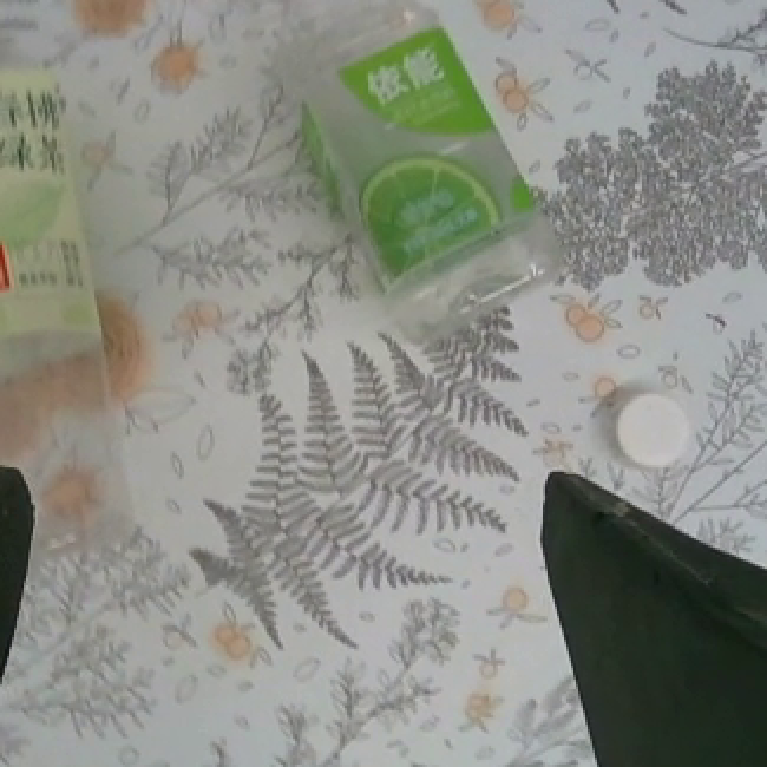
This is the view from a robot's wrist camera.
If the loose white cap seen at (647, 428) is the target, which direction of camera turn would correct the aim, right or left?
right
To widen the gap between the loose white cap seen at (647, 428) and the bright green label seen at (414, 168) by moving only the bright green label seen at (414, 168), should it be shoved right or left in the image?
left
